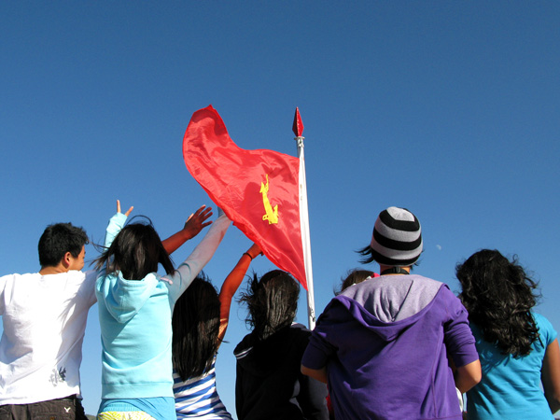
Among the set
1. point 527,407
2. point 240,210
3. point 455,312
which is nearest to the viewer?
point 455,312

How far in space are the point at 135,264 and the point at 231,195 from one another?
1.91 metres

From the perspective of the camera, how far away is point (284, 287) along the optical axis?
15.4ft

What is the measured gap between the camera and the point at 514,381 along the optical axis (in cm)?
421

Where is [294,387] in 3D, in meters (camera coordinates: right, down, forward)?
(0.11, 1.38, 4.44)

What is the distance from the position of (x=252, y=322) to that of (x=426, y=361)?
1724mm

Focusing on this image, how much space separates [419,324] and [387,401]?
48 cm

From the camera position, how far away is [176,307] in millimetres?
4535

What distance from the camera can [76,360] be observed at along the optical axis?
14.8ft

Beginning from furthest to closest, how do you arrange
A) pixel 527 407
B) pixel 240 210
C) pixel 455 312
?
pixel 240 210 → pixel 527 407 → pixel 455 312

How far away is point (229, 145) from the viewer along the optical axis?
20.7ft

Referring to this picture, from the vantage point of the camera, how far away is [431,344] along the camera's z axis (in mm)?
3359

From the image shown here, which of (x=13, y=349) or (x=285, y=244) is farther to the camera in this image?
(x=285, y=244)

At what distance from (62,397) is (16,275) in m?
1.06

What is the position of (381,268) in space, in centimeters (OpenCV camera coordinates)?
(68, 39, 384)

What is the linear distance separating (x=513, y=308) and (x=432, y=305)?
1254mm

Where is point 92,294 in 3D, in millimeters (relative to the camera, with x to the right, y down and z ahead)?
(-1490, 673, 4566)

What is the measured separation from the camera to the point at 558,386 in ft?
14.1

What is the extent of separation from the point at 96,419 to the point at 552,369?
10.9ft

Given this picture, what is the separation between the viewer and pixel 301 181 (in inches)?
263

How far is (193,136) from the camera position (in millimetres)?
5973

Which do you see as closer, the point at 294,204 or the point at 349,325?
the point at 349,325

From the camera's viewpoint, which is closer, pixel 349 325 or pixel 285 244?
pixel 349 325
